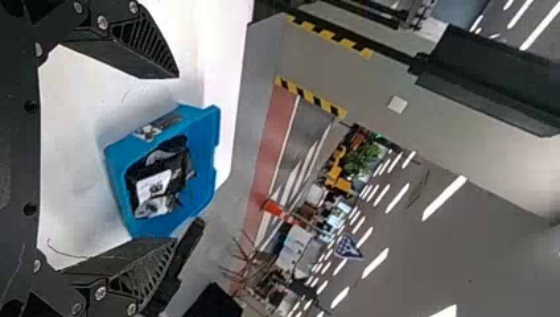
What's the additional depth of the point at (341, 148) compared with the point at (532, 41), in m? Answer: 6.33m
What's the additional depth of the point at (436, 278) compared with the point at (513, 130), in m? Answer: 1.68m
What's the additional depth of the point at (382, 118) compared with the point at (418, 58), in m? Answer: 1.08m
Checking: how far is the point at (440, 221) from my camera right now, in m? Answer: 4.36m
What is the Euclidean distance between the point at (513, 130) and the point at (440, 221), in m? Answer: 2.71m
How far from the point at (382, 118) is the point at (532, 41), in m? Answer: 4.27m
